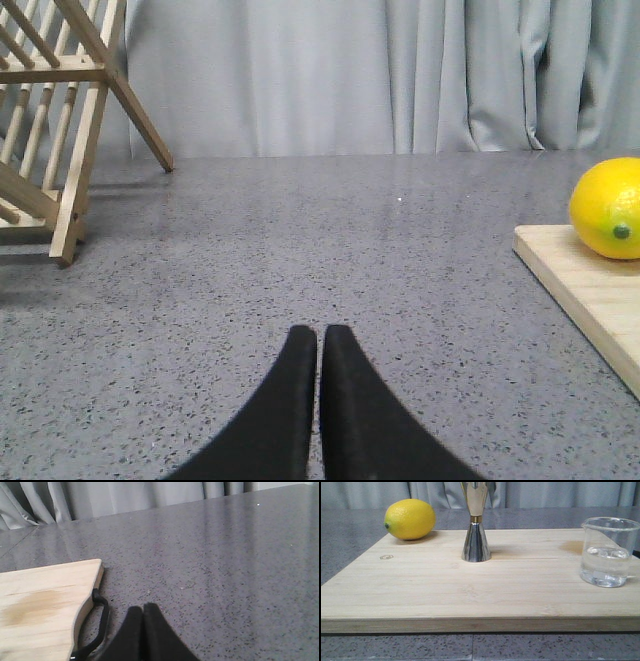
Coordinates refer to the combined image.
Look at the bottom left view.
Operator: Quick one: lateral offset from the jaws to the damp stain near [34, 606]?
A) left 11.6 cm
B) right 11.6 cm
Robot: A
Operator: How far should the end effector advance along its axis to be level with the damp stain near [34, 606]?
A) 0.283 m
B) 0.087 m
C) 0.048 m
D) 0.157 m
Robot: D
